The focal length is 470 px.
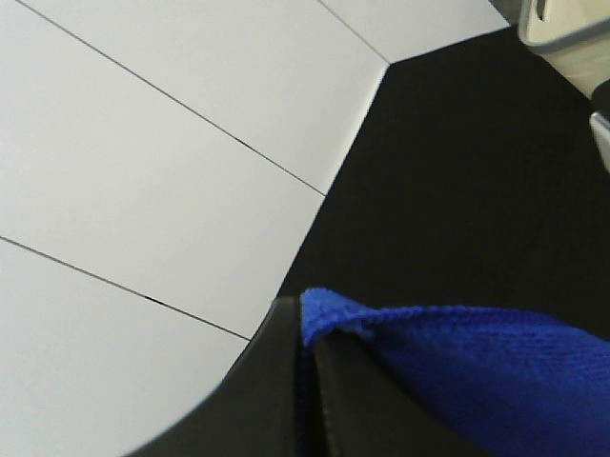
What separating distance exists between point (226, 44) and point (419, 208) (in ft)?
1.82

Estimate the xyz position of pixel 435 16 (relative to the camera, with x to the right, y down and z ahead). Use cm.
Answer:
(34.4, -49.9, 123.7)

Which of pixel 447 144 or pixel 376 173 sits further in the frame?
pixel 376 173

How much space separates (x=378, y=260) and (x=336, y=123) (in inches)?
16.99

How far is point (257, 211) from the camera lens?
115.5 cm

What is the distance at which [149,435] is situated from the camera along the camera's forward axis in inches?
41.47

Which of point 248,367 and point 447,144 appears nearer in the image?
point 248,367

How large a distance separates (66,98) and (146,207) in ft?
0.86

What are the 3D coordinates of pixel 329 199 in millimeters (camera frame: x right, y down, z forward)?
(67, -21, 1210)

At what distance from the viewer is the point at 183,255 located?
1.07m

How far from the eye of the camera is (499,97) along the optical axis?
87.5 centimetres

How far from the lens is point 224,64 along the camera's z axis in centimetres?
105.1

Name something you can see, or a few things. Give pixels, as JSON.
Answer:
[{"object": "towel", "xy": [477, 371]}]

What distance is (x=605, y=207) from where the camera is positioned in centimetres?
62.0

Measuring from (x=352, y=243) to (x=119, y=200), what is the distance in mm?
505

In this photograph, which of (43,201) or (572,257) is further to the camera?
(43,201)

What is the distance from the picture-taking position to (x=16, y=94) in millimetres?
887

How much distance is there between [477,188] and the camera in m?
0.81
